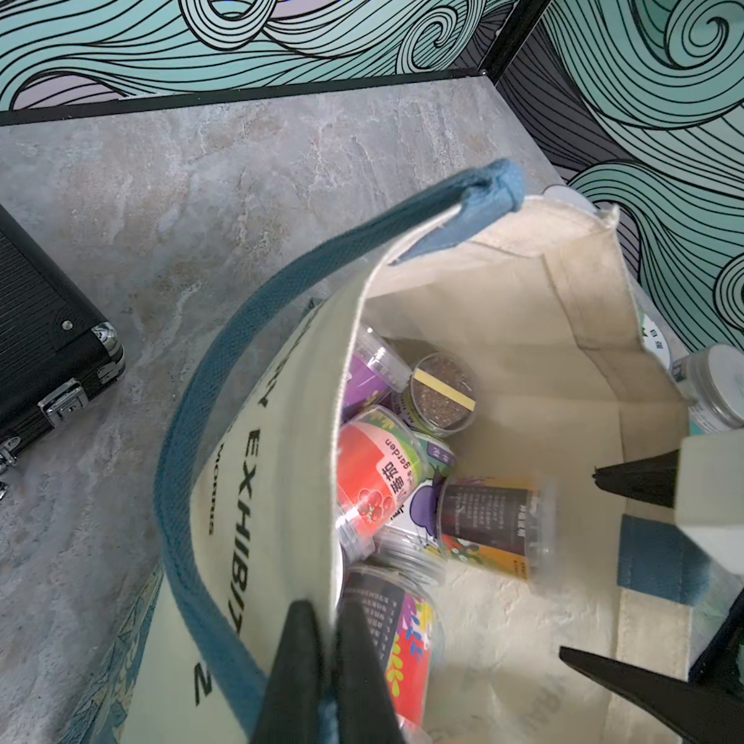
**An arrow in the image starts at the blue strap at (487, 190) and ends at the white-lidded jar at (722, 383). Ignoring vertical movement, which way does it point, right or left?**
Right

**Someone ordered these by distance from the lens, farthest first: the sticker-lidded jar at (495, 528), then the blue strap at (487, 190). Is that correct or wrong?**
Correct

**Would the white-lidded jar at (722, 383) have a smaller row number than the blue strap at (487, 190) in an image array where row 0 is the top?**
No

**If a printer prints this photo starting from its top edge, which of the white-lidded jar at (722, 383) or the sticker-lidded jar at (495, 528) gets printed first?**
The white-lidded jar

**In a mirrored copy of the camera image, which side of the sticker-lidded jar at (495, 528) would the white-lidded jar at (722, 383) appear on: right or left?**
Left

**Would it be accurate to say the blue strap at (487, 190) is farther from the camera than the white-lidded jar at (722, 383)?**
No

